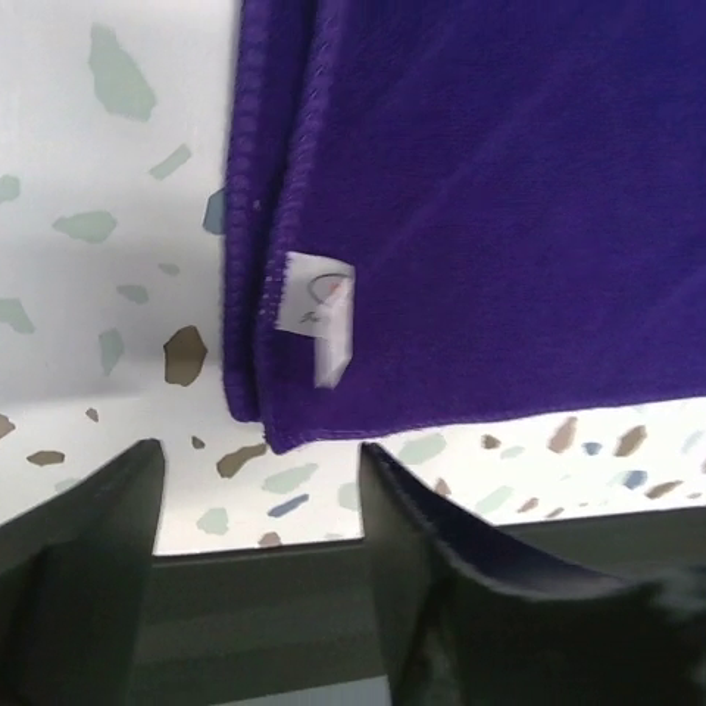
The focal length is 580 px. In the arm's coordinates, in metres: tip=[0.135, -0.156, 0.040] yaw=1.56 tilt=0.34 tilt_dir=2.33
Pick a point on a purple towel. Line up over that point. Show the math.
Purple towel: pixel (524, 169)
Where the gripper would land: (238, 385)
Offset right in the picture ≈ 0.080 m
Offset up in the picture ≈ 0.060 m
Picture right, in the arm's axes = (cos(yaw), sin(yaw)) = (cos(1.56), sin(1.56)) = (0.011, 1.000)
Picture up, in the arm's axes = (-sin(yaw), cos(yaw)) = (-1.000, 0.011)
Move = offset right × picture right + offset up × picture up = 0.080 × (0.011, 1.000) + 0.060 × (-1.000, 0.011) = (-0.059, 0.081) m
Target = tip + move = (0.135, -0.156) + (-0.059, 0.081) = (0.076, -0.075) m
Distance to move = √((-0.059)² + 0.081²) = 0.100 m
Lined up before the move (within 0.02 m)? 0.100 ≥ 0.02, so no
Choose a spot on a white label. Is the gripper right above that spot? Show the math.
White label: pixel (312, 275)
Where the gripper would land: (238, 385)
Offset right in the picture ≈ 0.022 m
Offset up in the picture ≈ 0.034 m
Picture right, in the arm's axes = (cos(yaw), sin(yaw)) = (cos(1.56), sin(1.56)) = (0.011, 1.000)
Picture up, in the arm's axes = (-sin(yaw), cos(yaw)) = (-1.000, 0.011)
Move = offset right × picture right + offset up × picture up = 0.022 × (0.011, 1.000) + 0.034 × (-1.000, 0.011) = (-0.034, 0.022) m
Target = tip + move = (0.135, -0.156) + (-0.034, 0.022) = (0.101, -0.134) m
Distance to move = √((-0.034)² + 0.022²) = 0.040 m
Lined up (within 0.02 m)? 0.040 ≥ 0.02, so no
